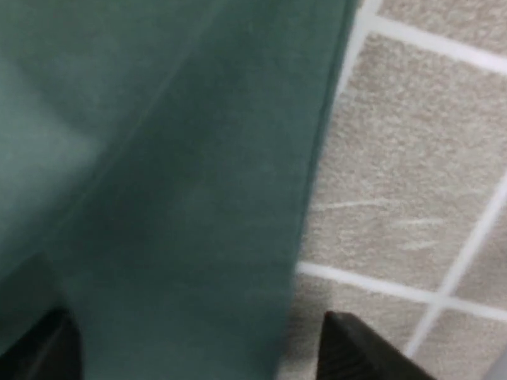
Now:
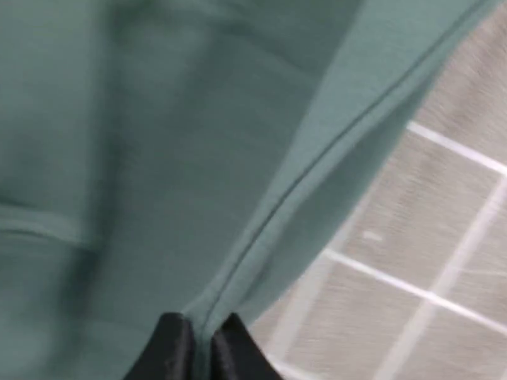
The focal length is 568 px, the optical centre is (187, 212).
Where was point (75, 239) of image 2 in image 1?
out of view
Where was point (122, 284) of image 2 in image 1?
out of view
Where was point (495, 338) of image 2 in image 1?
[379, 299]
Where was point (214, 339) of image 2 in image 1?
on the gripper
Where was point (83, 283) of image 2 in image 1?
out of view
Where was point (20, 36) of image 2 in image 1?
out of view
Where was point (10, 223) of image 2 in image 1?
out of view
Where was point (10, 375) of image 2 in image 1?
out of view
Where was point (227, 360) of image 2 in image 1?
on the gripper
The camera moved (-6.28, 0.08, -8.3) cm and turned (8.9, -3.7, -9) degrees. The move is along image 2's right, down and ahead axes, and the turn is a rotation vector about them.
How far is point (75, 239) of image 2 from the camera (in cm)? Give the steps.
Match in image 1: out of view, so can't triangulate
Estimated depth ~ 18.1 cm
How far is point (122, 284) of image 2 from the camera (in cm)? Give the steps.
Match in image 1: out of view, so can't triangulate
Estimated depth ~ 18.5 cm
